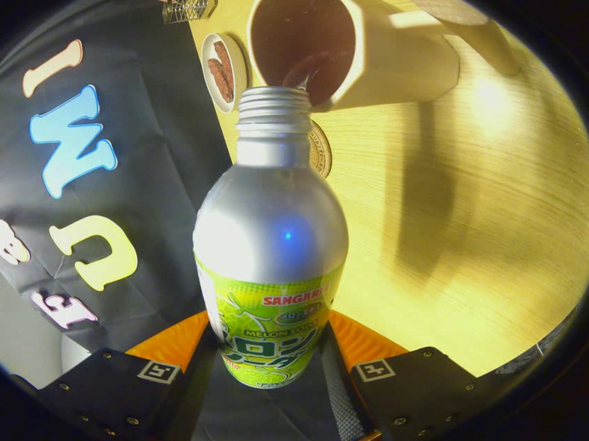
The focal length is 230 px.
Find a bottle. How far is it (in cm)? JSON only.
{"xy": [270, 230], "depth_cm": 7.2}
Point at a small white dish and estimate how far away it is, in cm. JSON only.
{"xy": [238, 66], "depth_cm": 26.9}
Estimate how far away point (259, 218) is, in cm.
7.3
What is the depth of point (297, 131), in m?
0.08
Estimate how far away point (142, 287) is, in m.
0.72
